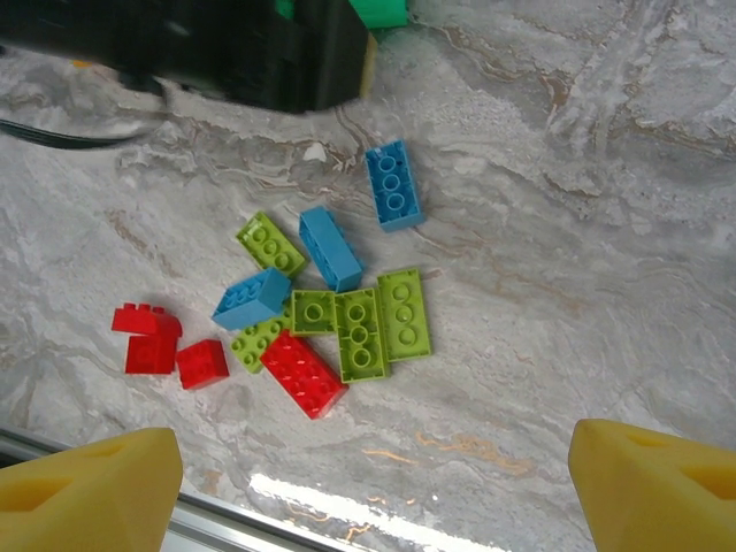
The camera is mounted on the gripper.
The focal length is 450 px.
Question: Can you estimate how wide one of the loose legos actually is in millimeters?
Answer: roughly 31 mm

Question: Okay, and how long is one of the loose legos in millimeters?
Answer: roughly 64 mm

